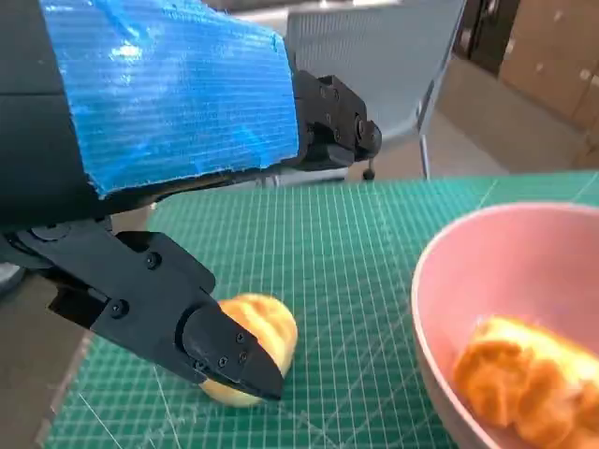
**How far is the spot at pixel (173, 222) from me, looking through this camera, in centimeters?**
Depth: 41.2 centimeters.

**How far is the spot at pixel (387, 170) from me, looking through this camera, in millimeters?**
It's roughly 1582 millimeters from the lens.

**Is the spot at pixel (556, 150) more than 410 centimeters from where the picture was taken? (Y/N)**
N

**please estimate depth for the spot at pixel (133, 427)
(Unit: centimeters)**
Its depth is about 24.3 centimeters.

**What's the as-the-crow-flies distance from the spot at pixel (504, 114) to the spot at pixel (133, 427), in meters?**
Somewhere around 2.372 meters.

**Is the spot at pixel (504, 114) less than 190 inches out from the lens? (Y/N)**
Y

